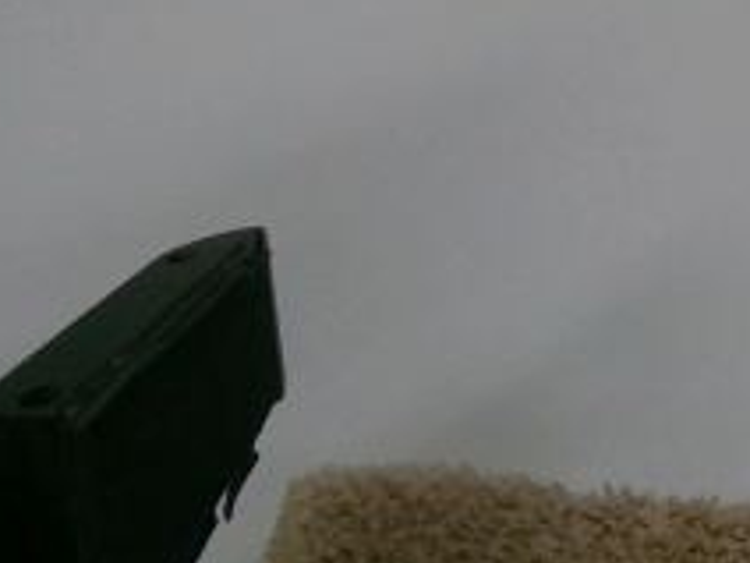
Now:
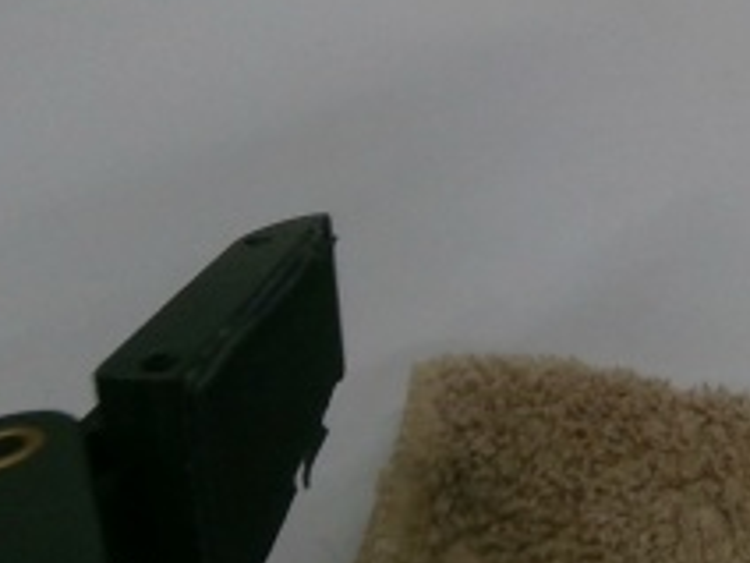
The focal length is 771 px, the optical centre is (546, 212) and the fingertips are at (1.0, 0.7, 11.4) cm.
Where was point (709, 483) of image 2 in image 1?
out of view
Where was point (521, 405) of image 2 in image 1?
[399, 526]
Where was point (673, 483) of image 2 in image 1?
out of view
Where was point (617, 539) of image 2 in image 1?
out of view
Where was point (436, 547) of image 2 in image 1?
out of view
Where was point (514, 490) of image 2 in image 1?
out of view
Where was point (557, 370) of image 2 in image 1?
[442, 482]
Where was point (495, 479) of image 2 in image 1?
out of view
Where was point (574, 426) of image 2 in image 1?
[457, 547]
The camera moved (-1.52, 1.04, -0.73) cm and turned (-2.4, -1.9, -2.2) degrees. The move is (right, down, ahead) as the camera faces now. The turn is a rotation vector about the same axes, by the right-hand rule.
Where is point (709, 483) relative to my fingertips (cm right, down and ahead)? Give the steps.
In image 1: out of view, so can't triangulate
Depth ~ 12.9 cm
Right of the camera = (x - centre x) * depth / focal length = (709 - 546) * 12.9 / 771 = 2.7 cm
Down from the camera = (y - centre y) * depth / focal length = (483 - 212) * 12.9 / 771 = 4.5 cm
Offset = (right, down, depth) - fingertips = (2.7, 4.5, 12.9) - (1.0, 0.7, 11.4) = (1.7, 3.8, 1.5) cm
Between the fingers? no
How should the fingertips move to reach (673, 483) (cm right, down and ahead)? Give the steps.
In image 1: out of view, so can't triangulate
Depth ~ 12.8 cm
Right of the camera = (x - centre x) * depth / focal length = (673 - 546) * 12.8 / 771 = 2.1 cm
Down from the camera = (y - centre y) * depth / focal length = (483 - 212) * 12.8 / 771 = 4.5 cm
Offset = (right, down, depth) - fingertips = (2.1, 4.5, 12.8) - (1.0, 0.7, 11.4) = (1.1, 3.8, 1.4) cm
Between the fingers? no
